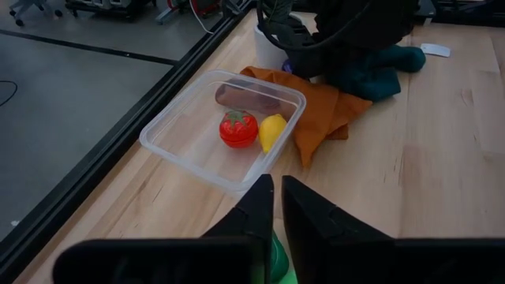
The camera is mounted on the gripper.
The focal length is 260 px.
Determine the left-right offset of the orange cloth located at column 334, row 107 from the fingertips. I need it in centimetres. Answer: It comes to 10 cm right.
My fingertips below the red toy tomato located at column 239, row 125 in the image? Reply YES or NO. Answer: YES.
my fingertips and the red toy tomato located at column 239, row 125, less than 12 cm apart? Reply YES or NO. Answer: NO
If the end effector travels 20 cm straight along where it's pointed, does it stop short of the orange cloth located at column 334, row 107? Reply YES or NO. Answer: YES
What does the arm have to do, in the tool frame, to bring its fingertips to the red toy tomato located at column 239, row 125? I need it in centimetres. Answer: You'd move 3 cm left, 4 cm down and 23 cm forward.
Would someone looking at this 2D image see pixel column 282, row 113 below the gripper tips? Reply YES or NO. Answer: NO.
